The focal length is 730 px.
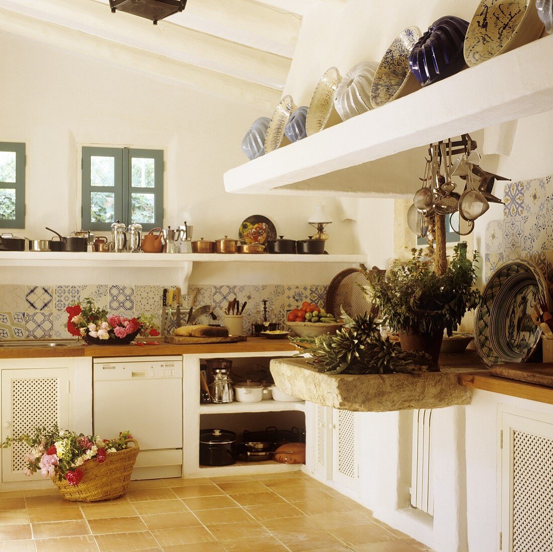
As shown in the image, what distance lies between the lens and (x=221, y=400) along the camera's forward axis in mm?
5883

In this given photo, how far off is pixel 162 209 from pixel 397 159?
262 centimetres

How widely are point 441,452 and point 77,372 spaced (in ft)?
9.24

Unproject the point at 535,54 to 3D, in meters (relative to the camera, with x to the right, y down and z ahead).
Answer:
(0.76, -0.65, 2.13)

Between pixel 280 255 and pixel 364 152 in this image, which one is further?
pixel 280 255

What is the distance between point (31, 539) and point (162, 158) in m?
3.43

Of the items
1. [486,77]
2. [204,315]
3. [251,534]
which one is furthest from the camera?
[204,315]

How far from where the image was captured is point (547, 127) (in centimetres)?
387

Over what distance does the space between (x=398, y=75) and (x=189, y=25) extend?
8.64ft

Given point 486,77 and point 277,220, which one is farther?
point 277,220

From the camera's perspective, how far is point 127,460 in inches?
203

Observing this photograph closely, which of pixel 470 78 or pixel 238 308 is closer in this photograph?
pixel 470 78

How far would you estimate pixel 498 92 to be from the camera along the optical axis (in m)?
2.28

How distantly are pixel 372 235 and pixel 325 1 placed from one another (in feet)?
9.28

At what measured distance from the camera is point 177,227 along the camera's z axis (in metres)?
6.45

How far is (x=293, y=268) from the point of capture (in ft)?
22.2

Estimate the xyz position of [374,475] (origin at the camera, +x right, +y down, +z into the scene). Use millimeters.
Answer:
(645, 1309, 4781)

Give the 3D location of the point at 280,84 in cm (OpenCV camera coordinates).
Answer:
(3, -155, 590)

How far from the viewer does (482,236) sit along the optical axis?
452 centimetres

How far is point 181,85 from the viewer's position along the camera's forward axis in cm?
652

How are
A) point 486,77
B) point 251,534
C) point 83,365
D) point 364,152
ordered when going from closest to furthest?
1. point 486,77
2. point 364,152
3. point 251,534
4. point 83,365

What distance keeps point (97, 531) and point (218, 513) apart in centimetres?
80

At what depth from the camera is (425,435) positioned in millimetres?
4262
